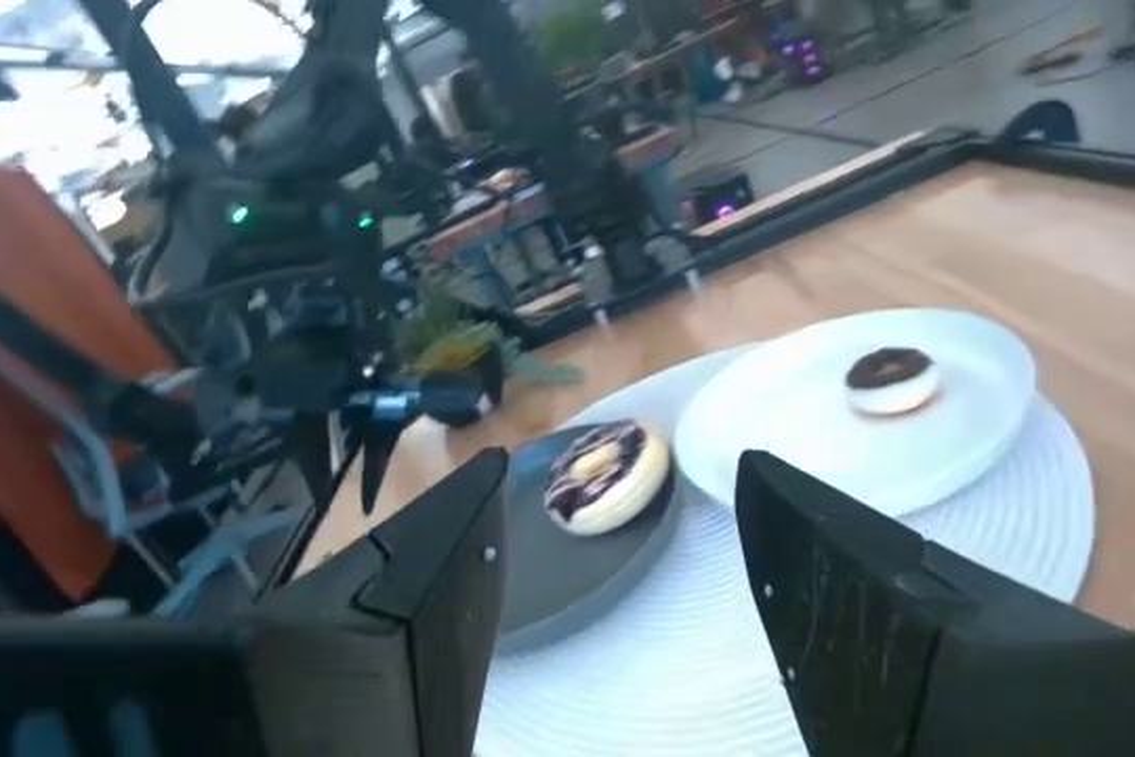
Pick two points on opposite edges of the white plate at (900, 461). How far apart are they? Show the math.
True size ~ 19.1 cm
Opposite edges: (684, 413), (1024, 413)
Size in pixels = 1024 - 684 = 340 px
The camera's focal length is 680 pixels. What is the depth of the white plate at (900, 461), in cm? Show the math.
Depth = focal length * true size / size in pixels = 680 * 19.1 / 340 = 38.2 cm
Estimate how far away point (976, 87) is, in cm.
321.1
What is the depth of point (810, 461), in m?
0.384
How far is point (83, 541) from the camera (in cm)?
229.9
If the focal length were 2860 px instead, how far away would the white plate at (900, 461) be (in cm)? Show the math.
Depth = focal length * true size / size in pixels = 2860 * 19.1 / 340 = 160.7 cm
